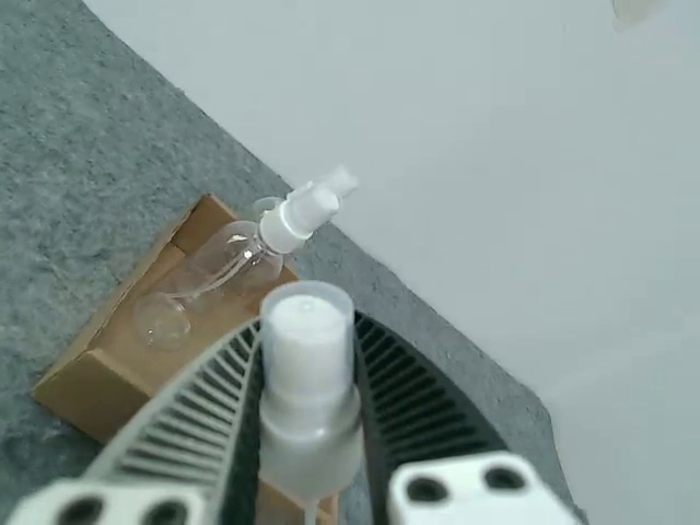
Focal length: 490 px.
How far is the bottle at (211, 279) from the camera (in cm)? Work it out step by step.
Physical size ≈ 13.3 cm
Opposite edges: (138, 332), (333, 193)
Apparent size = √((333 − 138)² + (332 − 193)²) = 239 px
Distance = focal length × physical size / apparent size = 490 × 13.3 / 239 = 27.3 cm
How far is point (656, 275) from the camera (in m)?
0.60
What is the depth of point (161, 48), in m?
0.46
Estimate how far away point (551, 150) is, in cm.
50.7
